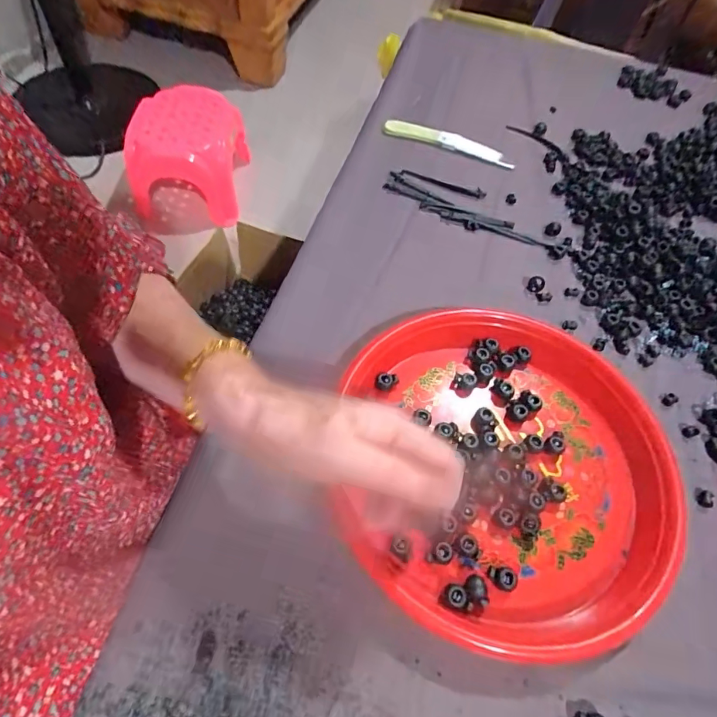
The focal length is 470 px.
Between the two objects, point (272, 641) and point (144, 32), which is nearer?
point (272, 641)

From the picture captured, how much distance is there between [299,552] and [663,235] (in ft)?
1.643

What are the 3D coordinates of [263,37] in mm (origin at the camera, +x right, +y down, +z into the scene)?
(-291, -990, 1439)

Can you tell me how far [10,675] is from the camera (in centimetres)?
22.5

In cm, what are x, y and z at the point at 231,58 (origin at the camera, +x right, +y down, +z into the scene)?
(-42.9, -101.0, 157.4)

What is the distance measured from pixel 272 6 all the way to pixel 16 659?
1630mm

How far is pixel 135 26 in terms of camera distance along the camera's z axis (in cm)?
163.9

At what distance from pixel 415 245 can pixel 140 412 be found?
1.053 feet

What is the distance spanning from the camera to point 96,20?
1.586 metres

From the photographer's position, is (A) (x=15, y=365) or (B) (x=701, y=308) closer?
(A) (x=15, y=365)

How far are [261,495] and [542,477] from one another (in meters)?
0.209

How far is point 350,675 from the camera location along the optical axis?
283mm

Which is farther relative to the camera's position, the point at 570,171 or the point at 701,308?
the point at 570,171

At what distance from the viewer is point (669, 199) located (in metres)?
0.563

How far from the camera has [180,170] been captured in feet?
3.678

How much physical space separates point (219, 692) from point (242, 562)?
71mm

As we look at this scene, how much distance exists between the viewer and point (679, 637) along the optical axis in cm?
30.9

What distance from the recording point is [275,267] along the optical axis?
2.762 ft

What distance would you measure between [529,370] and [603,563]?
0.158 m

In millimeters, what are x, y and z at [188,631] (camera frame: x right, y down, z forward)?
(-105, 168, 288)

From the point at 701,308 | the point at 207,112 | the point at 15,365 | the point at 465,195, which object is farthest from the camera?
the point at 207,112

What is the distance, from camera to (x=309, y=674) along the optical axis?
11.11 inches

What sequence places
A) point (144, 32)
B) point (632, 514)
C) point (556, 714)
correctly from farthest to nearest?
point (144, 32) > point (632, 514) > point (556, 714)
